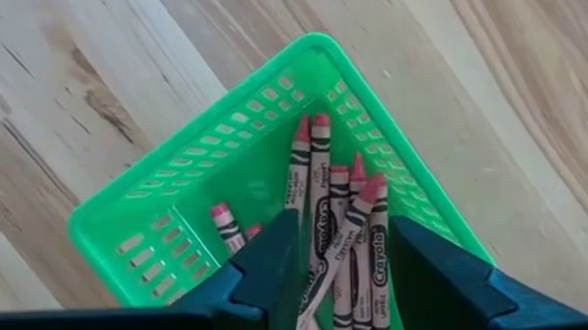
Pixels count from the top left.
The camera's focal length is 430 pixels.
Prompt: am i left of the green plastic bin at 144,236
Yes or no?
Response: No

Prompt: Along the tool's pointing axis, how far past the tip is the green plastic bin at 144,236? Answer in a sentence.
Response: Only counting the approach direction, the green plastic bin at 144,236 is forward of the fingertip plane by 2.2 in.

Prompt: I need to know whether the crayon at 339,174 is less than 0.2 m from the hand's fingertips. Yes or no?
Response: Yes

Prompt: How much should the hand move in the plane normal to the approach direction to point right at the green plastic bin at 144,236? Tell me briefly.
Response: Shift 3.2 in left and 1.4 in down.

